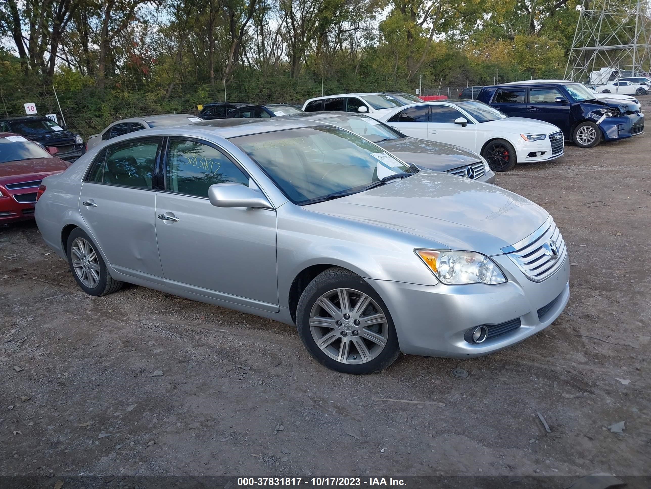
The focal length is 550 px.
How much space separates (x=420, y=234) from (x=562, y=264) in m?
1.16

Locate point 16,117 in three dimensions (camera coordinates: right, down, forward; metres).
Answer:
(-8.95, -3.69, 15.96)

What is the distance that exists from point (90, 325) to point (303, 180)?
2316mm

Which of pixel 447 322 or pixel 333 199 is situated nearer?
pixel 447 322

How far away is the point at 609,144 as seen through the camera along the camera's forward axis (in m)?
14.4

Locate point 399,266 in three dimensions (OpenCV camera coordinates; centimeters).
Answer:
(44, 13, 326)

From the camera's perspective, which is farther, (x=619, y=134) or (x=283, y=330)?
(x=619, y=134)

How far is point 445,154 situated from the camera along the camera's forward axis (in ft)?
27.2

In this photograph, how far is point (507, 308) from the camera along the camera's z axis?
3266 millimetres

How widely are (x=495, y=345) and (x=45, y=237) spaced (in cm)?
469

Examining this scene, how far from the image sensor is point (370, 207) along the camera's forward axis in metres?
3.72

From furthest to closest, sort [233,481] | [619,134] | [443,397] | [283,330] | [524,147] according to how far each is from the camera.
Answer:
[619,134] → [524,147] → [283,330] → [443,397] → [233,481]

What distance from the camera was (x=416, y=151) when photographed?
8336mm

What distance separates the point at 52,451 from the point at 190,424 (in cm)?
75

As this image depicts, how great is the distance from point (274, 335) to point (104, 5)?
68.9ft

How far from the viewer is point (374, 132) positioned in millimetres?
9305

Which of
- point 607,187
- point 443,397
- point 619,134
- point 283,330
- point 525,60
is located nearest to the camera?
point 443,397

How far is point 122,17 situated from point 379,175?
21146mm

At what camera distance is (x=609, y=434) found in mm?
2912

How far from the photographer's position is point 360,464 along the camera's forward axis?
2811mm

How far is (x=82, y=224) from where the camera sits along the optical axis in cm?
509

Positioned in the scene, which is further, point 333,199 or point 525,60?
point 525,60

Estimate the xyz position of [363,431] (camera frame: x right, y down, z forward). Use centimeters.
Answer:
(21, 105, 309)
